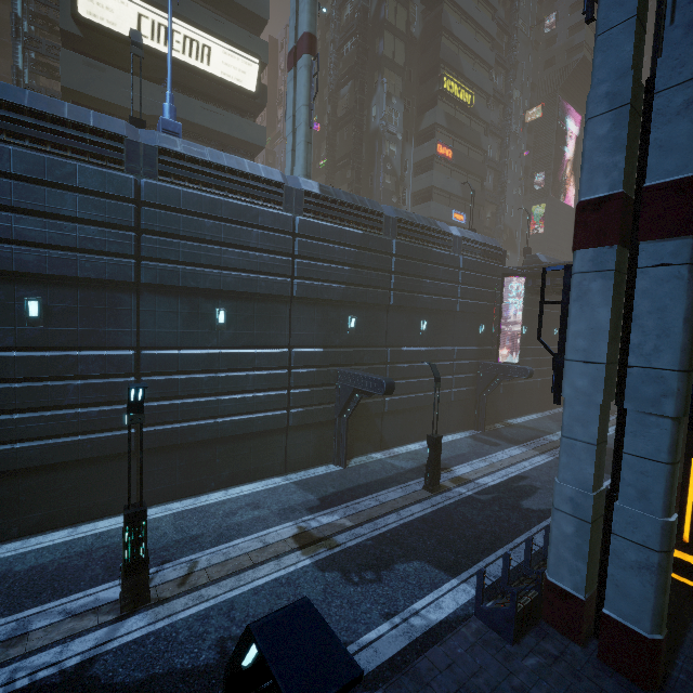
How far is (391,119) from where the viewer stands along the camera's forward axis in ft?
107

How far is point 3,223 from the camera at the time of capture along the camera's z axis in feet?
33.0

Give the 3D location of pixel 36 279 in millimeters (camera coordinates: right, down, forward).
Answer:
(-9590, -2059, 10711)

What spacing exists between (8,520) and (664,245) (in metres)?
18.7

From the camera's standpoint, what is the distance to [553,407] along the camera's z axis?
32781 mm

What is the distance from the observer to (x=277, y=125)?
48750 mm

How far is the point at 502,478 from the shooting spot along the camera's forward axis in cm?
1697

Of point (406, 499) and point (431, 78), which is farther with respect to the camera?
point (431, 78)

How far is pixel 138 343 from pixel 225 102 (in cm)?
2208

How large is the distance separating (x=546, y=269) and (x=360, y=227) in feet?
36.4

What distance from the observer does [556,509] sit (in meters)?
8.33

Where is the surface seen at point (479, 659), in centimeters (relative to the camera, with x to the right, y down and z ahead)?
(291, 687, 759)

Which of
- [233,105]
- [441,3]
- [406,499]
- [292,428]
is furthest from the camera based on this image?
[441,3]

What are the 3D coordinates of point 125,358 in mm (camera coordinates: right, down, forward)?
(-7709, 433, 12062)

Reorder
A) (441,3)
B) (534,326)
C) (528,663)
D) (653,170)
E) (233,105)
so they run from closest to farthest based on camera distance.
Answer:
1. (653,170)
2. (528,663)
3. (233,105)
4. (534,326)
5. (441,3)

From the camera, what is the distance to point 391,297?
19.3m

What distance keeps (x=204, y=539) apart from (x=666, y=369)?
1314 centimetres

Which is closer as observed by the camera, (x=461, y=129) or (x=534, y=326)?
(x=534, y=326)

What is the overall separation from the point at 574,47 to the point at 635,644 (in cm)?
6857

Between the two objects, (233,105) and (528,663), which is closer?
(528,663)

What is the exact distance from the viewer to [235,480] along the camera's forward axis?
15.0 m

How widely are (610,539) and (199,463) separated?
44.1 feet

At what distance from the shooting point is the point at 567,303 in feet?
27.5
